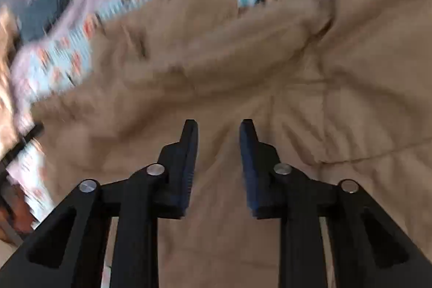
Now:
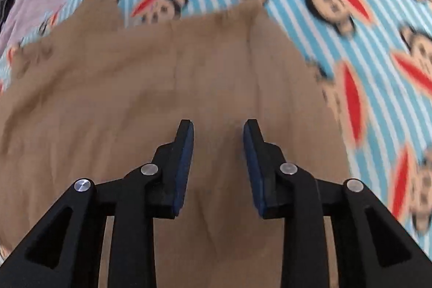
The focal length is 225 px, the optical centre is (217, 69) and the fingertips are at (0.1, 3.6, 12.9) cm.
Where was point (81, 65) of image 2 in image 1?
[187, 48]
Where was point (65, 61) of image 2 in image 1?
[165, 42]
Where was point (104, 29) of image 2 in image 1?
[215, 7]
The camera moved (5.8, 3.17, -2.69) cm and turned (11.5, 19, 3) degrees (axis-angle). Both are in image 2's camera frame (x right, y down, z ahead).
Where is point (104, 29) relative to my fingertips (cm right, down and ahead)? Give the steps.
Match in image 1: (215, 7)
Lens distortion: too large to triangulate
Depth ≈ 21.1 cm
Right of the camera ≈ -11.7 cm
Down from the camera ≈ -4.2 cm
From the fingertips = (right, down, depth) − fingertips = (-11.7, -4.2, 21.1) − (0.1, 3.6, 12.9) = (-11.8, -7.8, 8.2) cm
If I closed now, would that point be between the fingertips? no
